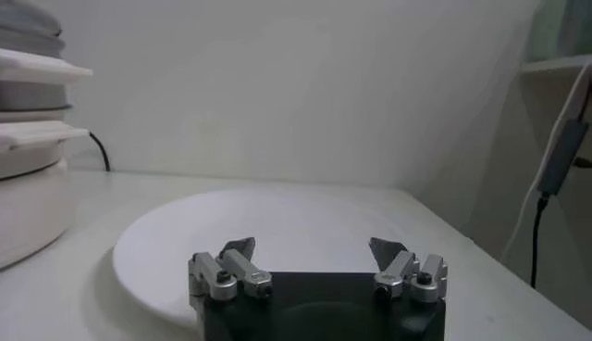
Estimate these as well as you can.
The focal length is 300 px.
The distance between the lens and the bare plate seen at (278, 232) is 409 mm.
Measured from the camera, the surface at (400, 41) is 594 mm away.
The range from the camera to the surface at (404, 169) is 663 mm.
